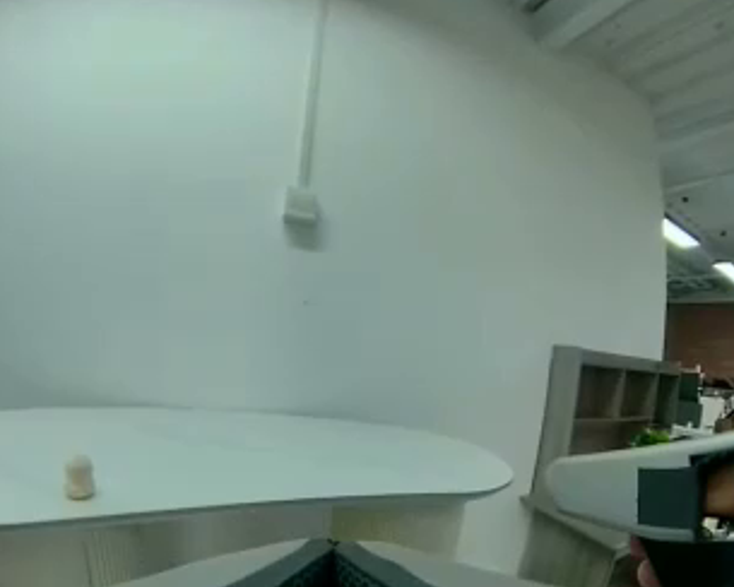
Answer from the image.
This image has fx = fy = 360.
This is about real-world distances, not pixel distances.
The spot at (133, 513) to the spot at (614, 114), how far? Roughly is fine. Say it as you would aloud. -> two hundred sixty-eight centimetres
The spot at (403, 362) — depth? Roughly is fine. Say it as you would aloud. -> one hundred nineteen centimetres
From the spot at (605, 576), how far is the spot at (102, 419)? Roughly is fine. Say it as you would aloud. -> one hundred sixty-seven centimetres
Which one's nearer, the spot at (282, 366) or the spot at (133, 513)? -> the spot at (133, 513)
